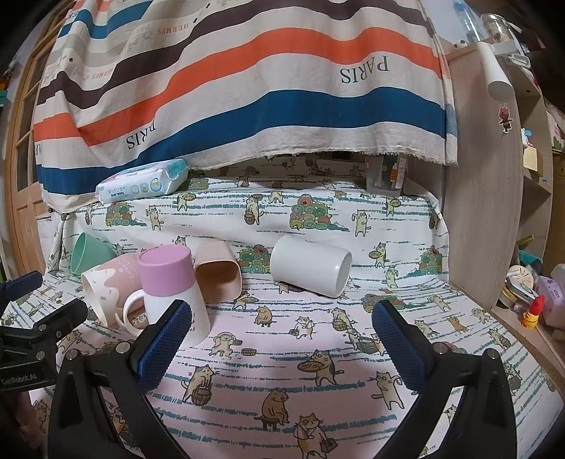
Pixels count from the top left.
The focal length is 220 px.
**Going by depth from the camera, is the point at (130, 162) the nearer one relative to the point at (209, 193)?**
nope

**Going by depth from the camera, is the point at (279, 131) the nearer one relative to the point at (201, 295)?**
nope

**Going by depth from the camera, is the point at (408, 317) the nearer one relative to the point at (381, 347)?**
nope

**Can you tell how far the point at (243, 230) is from the camera? Round it. Tell me briefly.**
The depth is 38 cm.

**Work out how far the point at (408, 317) is from the point at (201, 295). Round it. Tell me briefly.**
They're about 28 cm apart.

**Based on this photo, what's the distance between the point at (243, 230) and the point at (279, 131)? Round it. Tell me briefly.**
They're about 18 cm apart.

**I need the actual distance from the point at (209, 193) to the point at (130, 162), not the on-screen one. Round it. Tell me briefly.**
roughly 29 cm

